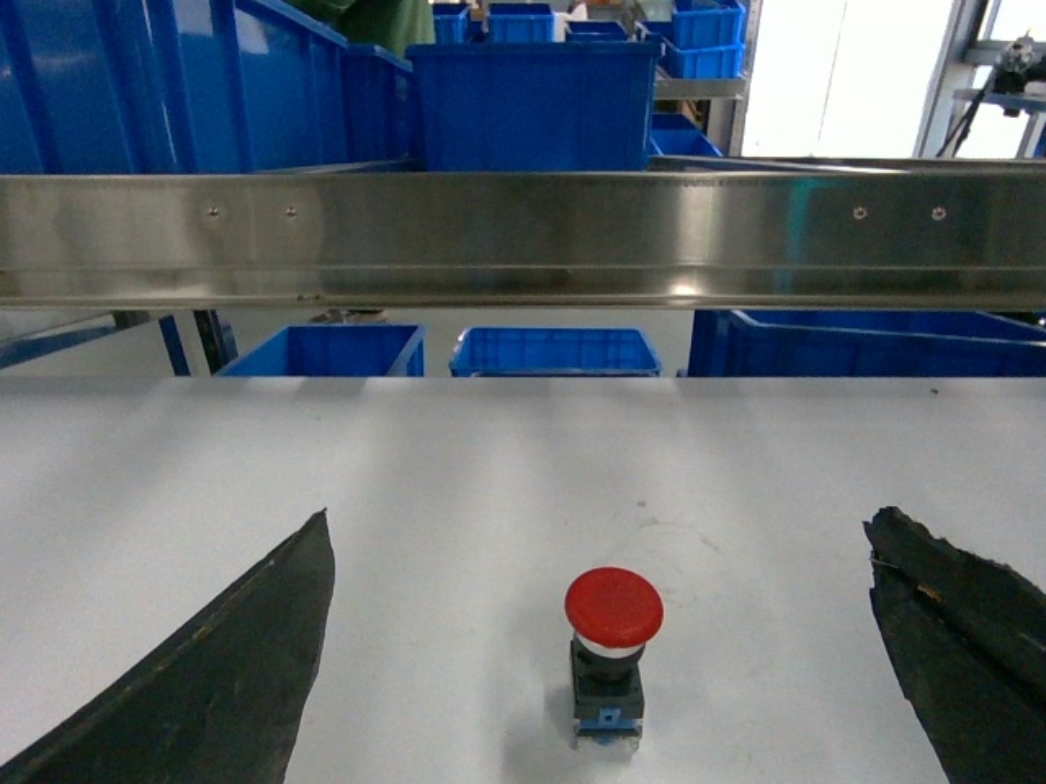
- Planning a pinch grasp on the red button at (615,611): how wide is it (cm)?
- 3.7 cm
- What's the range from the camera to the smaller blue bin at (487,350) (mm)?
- 1568 mm
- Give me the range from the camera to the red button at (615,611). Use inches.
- 10.0 in
